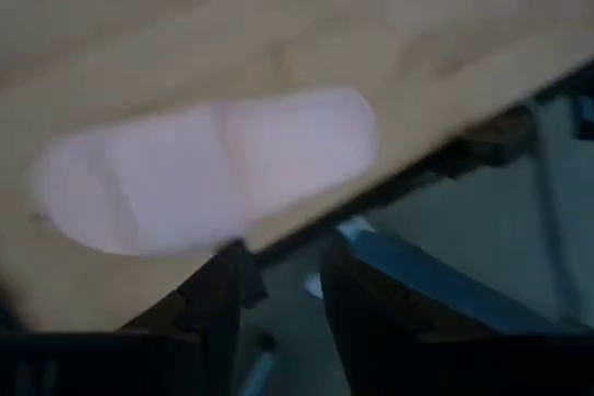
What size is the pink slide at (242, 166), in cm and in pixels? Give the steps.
Actual size ≈ 26.7 cm
Edge pixels: (42, 213), (374, 136)
Size in the image = √((374 − 42)² + (213 − 136)²) = 341 px
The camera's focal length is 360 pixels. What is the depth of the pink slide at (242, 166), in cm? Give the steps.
Depth = focal length × actual size / size in the image = 360 × 26.7 / 341 = 28.2 cm
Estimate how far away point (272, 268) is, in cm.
32.1
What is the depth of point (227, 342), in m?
0.080
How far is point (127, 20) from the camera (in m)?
0.254
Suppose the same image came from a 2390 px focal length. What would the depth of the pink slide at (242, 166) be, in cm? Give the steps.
Depth = focal length × actual size / size in the image = 2390 × 26.7 / 341 = 187.1 cm
